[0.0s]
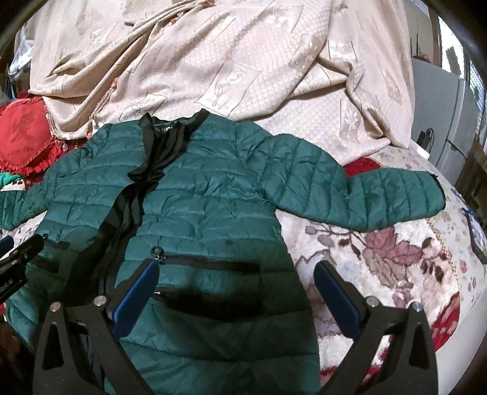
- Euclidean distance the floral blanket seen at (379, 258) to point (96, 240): 452 millimetres.
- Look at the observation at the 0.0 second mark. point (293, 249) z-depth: 254 millimetres.
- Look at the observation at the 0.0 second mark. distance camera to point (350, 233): 292 millimetres.
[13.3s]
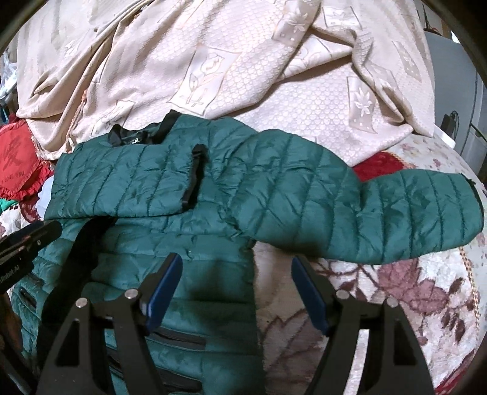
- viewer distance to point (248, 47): 272 millimetres.
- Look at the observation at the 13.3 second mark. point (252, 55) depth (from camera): 269 millimetres.
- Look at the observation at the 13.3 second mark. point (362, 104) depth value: 274 millimetres.
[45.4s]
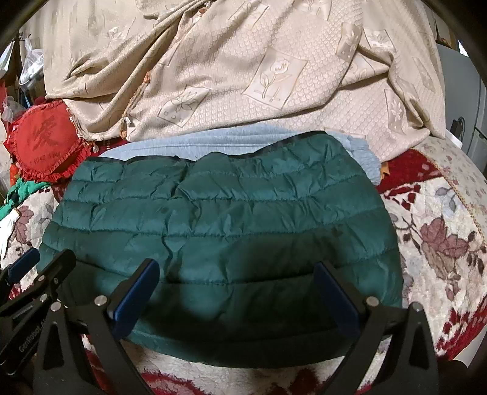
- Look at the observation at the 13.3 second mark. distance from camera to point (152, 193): 242 millimetres.
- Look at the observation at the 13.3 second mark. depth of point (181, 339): 128 millimetres.
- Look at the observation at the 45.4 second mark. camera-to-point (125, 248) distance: 140 millimetres.
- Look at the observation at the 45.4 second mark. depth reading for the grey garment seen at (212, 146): 404 millimetres.
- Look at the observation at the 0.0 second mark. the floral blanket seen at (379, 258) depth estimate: 247 millimetres.
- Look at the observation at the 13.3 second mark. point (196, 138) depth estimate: 304 millimetres.
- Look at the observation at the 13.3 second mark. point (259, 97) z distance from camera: 313 millimetres.
